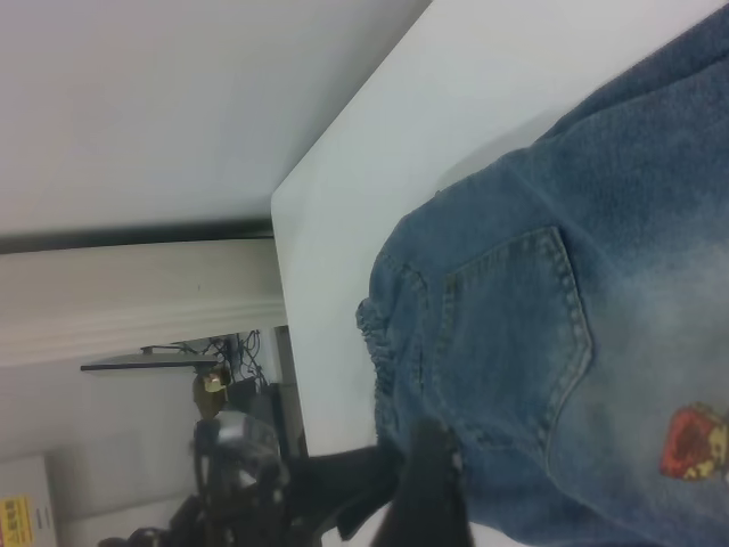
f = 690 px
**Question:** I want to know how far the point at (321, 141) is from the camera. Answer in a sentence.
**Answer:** That's 70.2cm.

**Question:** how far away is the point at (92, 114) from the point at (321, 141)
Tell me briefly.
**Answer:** Around 21.5cm.

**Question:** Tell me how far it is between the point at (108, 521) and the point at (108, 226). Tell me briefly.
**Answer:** Best guess: 231.2cm.

